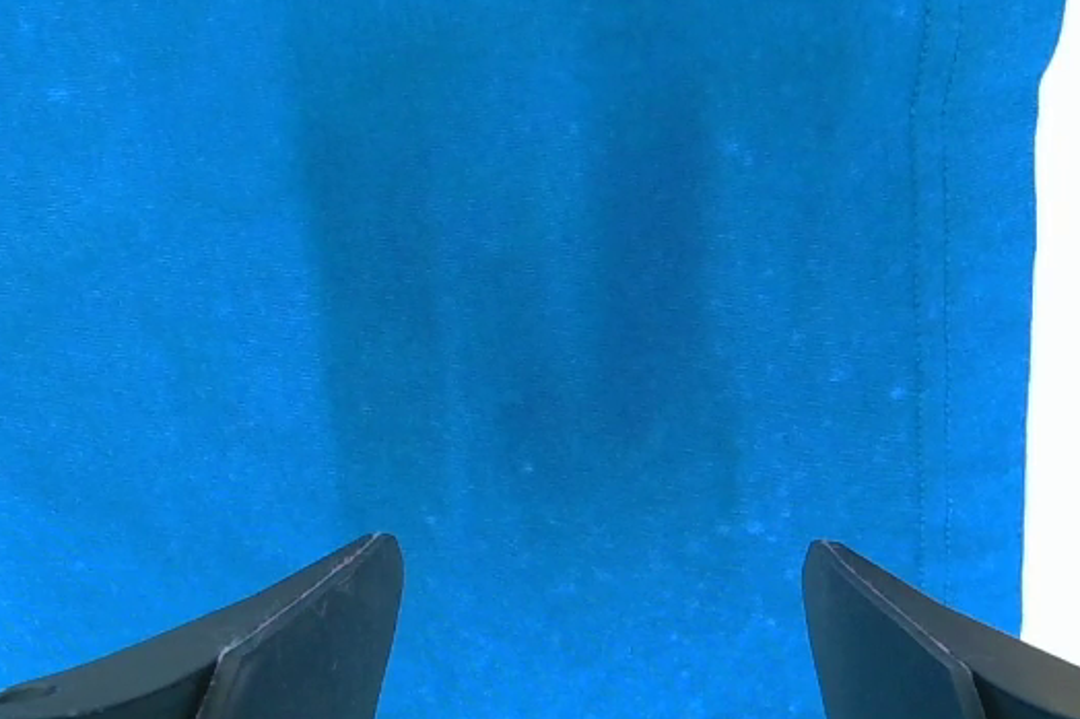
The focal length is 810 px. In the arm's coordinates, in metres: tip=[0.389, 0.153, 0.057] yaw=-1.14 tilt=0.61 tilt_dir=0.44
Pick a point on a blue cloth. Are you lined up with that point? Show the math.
Blue cloth: pixel (604, 285)
Where the gripper would land if lowered vertically: (600, 491)
Error right in the image ≈ 0.000 m
Error up in the image ≈ 0.048 m
Image right, in the arm's axes = (cos(yaw), sin(yaw)) = (cos(-1.14), sin(-1.14)) = (0.418, -0.909)
Image up, in the arm's axes = (-sin(yaw), cos(yaw)) = (0.909, 0.418)
Move = error right × image right + error up × image up = 0.000 × (0.418, -0.909) + 0.048 × (0.909, 0.418) = (0.044, 0.020) m
New position = tip + move = (0.389, 0.153) + (0.044, 0.020) = (0.433, 0.173) m
Distance to move = √(0.044² + 0.020²) = 0.048 m
Lined up (within 0.02 m)? 0.048 ≥ 0.02, so no
